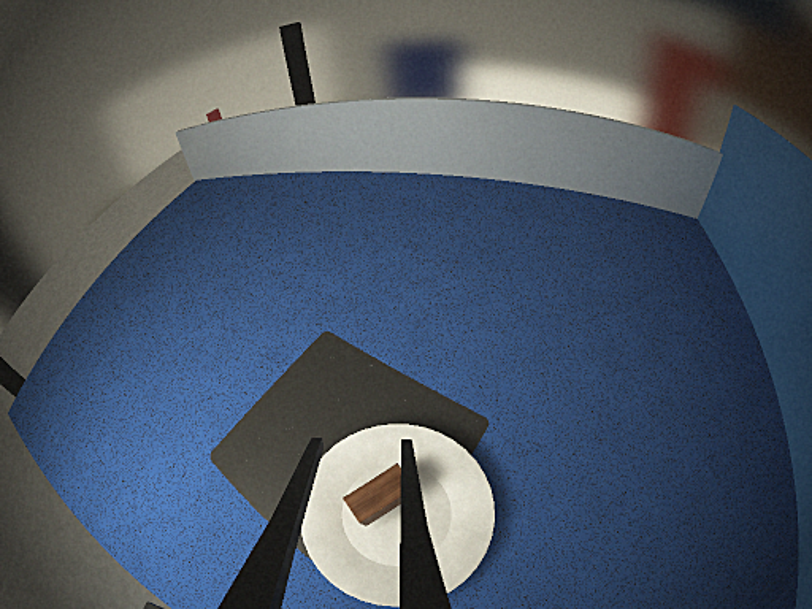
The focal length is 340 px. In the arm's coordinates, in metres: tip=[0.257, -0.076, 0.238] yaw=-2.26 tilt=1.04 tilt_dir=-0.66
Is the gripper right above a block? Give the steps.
Block: at (376, 497)
Where the gripper would land if lowered vertically: (410, 518)
Gap right in the image ≈ -0.032 m
Gap up in the image ≈ 0.020 m
Image right, in the arm's axes = (cos(yaw), sin(yaw)) = (cos(-2.26), sin(-2.26)) = (-0.636, -0.772)
Image up, in the arm's axes = (-sin(yaw), cos(yaw)) = (0.772, -0.636)
Move = gap right × image right + gap up × image up = -0.032 × (-0.636, -0.772) + 0.020 × (0.772, -0.636) = (0.036, 0.012) m
New position = tip + move = (0.257, -0.076) + (0.036, 0.012) = (0.293, -0.064) m
Length of the move = √(0.036² + 0.012²) = 0.038 m
Lined up (within 0.02 m)? 0.038 ≥ 0.02, so no
